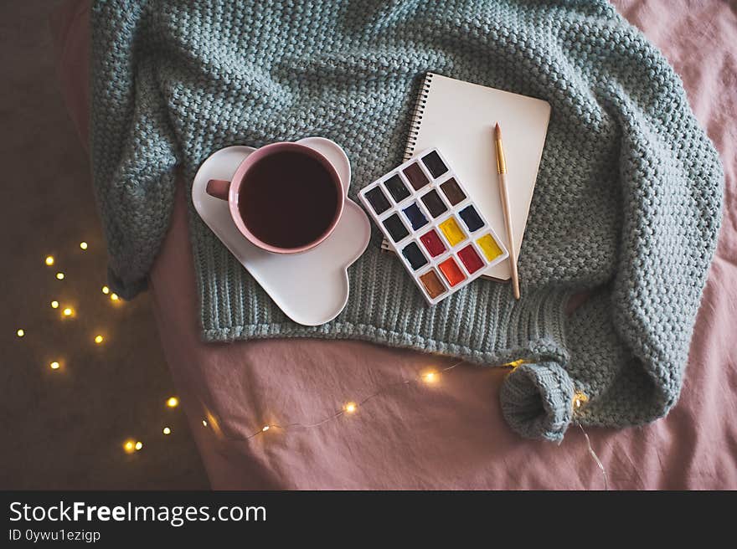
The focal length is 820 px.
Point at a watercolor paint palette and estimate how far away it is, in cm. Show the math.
Location: (432, 225)
Opposite edges: (394, 170), (472, 280)
Size in pixels = √((472 - 394)² + (280 - 170)²) = 135 px
Real size ≈ 11.9 cm
Distance = focal length · real size / size in pixels = 820 · 11.9 / 135 = 72.3 cm
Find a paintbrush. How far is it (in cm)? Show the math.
Location: (506, 207)
Opposite edges: (497, 122), (517, 298)
Size in pixels = √((517 - 497)² + (298 - 122)²) = 177 px
Real size ≈ 15.6 cm
Distance = focal length · real size / size in pixels = 820 · 15.6 / 177 = 72.3 cm
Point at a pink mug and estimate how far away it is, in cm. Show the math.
Location: (284, 197)
Opposite edges: (207, 188), (344, 203)
Size in pixels = √((344 - 207)² + (203 - 188)²) = 138 px
Real size ≈ 11.6 cm
Distance = focal length · real size / size in pixels = 820 · 11.6 / 138 = 68.9 cm
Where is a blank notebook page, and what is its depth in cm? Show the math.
Location: (476, 146)
Opposite edges: (450, 78), (521, 245)
Size in pixels = √((521 - 450)² + (245 - 78)²) = 181 px
Real size ≈ 16.2 cm
Distance = focal length · real size / size in pixels = 820 · 16.2 / 181 = 73.4 cm
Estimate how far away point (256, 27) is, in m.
0.727
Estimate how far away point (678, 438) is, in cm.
74.0
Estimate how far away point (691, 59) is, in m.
0.799
